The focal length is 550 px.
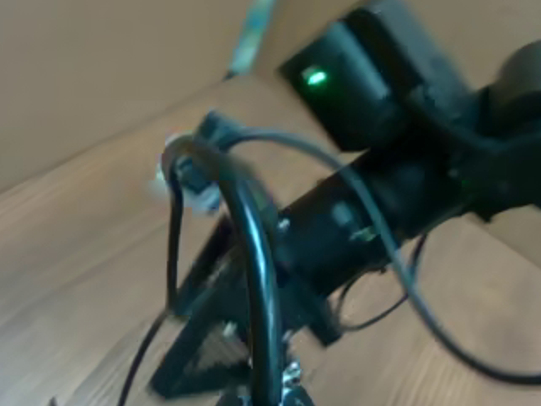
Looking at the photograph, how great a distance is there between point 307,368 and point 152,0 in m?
0.519

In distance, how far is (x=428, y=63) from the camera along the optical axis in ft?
0.901

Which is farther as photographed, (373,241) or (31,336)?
(31,336)

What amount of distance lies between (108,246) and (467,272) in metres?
0.561

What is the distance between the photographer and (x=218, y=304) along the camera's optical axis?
0.860 feet

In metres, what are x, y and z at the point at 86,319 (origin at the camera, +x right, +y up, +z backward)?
(-0.208, -0.132, -0.618)

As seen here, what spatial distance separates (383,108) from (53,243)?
1.722 feet

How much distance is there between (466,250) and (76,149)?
0.643m

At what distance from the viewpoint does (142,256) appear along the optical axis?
0.704 metres

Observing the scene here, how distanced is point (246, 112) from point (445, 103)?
0.765 metres

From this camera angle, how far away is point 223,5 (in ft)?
2.929

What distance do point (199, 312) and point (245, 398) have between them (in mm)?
192

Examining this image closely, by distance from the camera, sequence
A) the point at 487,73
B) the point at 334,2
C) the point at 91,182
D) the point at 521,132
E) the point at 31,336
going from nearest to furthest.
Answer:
the point at 521,132
the point at 31,336
the point at 91,182
the point at 487,73
the point at 334,2

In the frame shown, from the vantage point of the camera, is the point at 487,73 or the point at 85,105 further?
the point at 487,73

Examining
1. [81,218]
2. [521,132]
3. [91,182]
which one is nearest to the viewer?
[521,132]

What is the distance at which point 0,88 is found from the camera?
607 millimetres

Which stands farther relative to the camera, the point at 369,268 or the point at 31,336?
the point at 31,336

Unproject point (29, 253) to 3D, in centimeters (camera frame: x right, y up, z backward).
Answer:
(-28.9, -6.1, -65.6)

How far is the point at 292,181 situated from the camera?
911mm

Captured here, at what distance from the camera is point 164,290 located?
678mm

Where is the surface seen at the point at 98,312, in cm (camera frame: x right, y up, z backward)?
(-19.7, -12.6, -62.7)

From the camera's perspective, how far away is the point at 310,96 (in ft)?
0.925

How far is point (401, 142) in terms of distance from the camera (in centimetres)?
29.2
